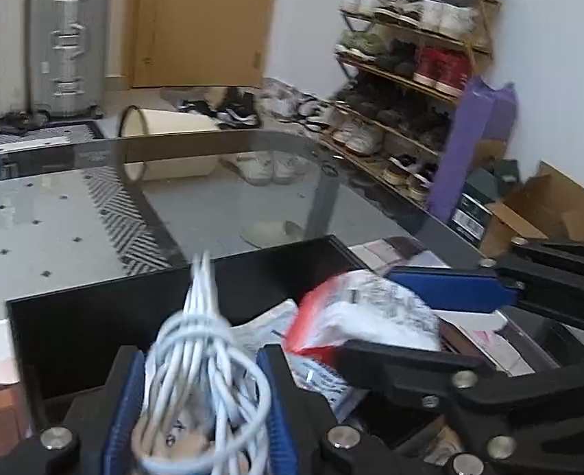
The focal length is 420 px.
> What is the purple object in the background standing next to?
The purple object is standing next to a rack of shoes.
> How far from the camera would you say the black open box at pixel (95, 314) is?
0.166 m
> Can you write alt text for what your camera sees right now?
Black gripper fingers with blue pads hold a bundled white cable over an open black box, with shoes and a suitcase in the background.
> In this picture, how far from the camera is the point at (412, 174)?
1.646 m
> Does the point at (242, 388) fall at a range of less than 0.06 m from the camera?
No
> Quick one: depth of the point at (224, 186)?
0.446 m
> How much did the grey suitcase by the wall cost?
I can't tell what the suitcase cost from this photo.
